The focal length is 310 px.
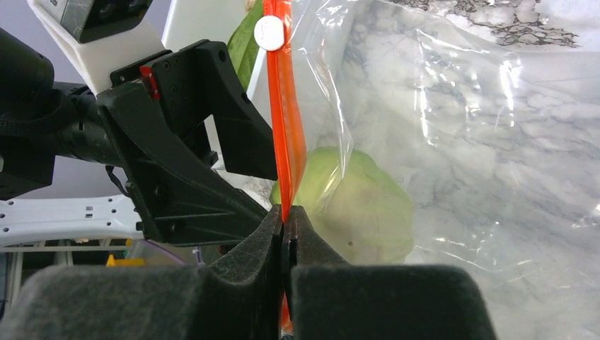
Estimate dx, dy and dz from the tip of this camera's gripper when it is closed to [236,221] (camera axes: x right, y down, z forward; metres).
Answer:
(-0.032, 0.011, 0.032)

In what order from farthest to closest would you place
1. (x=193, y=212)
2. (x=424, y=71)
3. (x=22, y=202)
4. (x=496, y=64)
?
(x=22, y=202) → (x=424, y=71) → (x=496, y=64) → (x=193, y=212)

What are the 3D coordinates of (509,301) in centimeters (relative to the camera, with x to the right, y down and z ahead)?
(17.5, 10.9, 25.6)

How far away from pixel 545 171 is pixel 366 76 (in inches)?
8.76

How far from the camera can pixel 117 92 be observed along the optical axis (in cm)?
14.3

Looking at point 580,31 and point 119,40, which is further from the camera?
point 580,31

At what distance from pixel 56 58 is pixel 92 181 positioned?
270 mm

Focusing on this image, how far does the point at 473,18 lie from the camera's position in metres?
0.310

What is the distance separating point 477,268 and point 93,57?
0.326 m

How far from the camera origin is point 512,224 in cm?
26.2

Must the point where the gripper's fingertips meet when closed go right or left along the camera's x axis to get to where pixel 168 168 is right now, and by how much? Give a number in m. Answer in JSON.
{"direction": "left", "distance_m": 0.062}

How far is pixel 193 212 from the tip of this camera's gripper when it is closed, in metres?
0.068

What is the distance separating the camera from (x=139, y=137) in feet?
0.491

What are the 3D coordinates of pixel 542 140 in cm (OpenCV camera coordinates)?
(20.3, -2.7, 25.6)

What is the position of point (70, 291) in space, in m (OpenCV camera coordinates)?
(-0.024, 0.013, 0.032)

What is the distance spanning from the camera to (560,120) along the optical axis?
0.249 metres

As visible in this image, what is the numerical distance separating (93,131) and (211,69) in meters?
0.084

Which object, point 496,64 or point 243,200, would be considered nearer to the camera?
point 243,200

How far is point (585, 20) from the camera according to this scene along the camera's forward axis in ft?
0.816

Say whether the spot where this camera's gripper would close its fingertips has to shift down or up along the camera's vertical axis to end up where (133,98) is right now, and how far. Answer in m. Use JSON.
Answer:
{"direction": "up", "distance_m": 0.054}

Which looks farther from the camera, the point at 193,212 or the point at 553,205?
the point at 553,205

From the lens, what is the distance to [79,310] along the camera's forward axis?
0.031 metres

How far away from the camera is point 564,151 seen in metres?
0.245

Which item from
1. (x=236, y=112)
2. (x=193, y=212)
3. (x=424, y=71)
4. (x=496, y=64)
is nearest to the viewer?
(x=193, y=212)

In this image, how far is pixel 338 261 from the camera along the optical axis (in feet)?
0.258

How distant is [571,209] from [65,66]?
735mm

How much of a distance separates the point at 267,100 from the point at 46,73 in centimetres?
18.5
